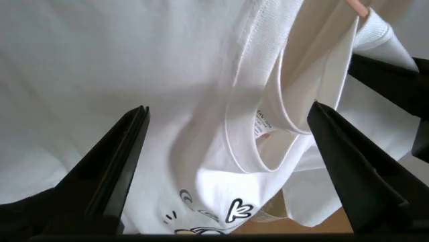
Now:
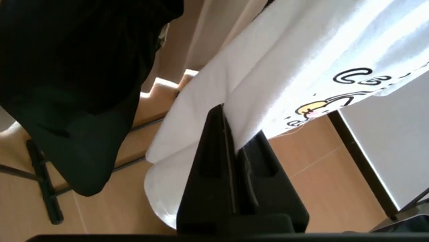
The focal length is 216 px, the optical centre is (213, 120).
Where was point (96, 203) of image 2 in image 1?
out of view
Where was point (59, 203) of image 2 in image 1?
out of view
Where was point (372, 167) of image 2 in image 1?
out of view
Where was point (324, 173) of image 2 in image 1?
out of view
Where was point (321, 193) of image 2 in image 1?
out of view
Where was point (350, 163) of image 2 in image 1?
out of view
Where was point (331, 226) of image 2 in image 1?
out of view
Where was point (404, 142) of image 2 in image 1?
out of view
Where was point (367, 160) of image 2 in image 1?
out of view
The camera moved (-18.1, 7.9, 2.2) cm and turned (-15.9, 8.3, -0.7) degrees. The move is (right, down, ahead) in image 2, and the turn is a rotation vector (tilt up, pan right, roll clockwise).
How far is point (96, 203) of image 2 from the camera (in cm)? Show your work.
Match in image 1: out of view, so can't triangulate
Depth by eye ≈ 102.7 cm
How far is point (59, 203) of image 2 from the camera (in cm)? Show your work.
Match in image 1: out of view, so can't triangulate
Depth by eye ≈ 99.0 cm
